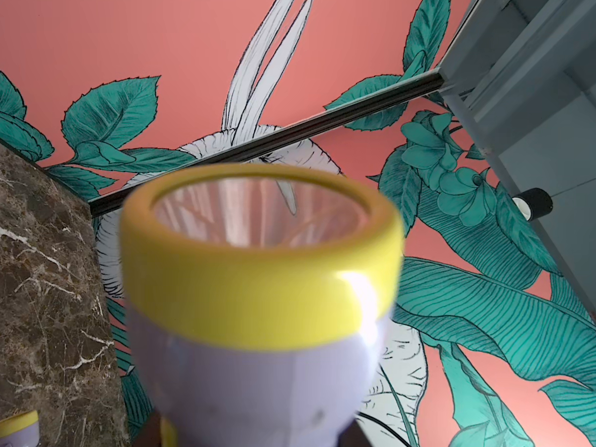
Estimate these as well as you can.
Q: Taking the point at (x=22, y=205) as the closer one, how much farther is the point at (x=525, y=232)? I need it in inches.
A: ~15.0 inches
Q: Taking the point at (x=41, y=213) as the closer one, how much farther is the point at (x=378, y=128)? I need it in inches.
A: ~15.8 inches
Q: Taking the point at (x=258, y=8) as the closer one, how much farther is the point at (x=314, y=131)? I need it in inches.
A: ~14.2 inches
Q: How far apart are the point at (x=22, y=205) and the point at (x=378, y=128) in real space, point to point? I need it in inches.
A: ~31.8 inches
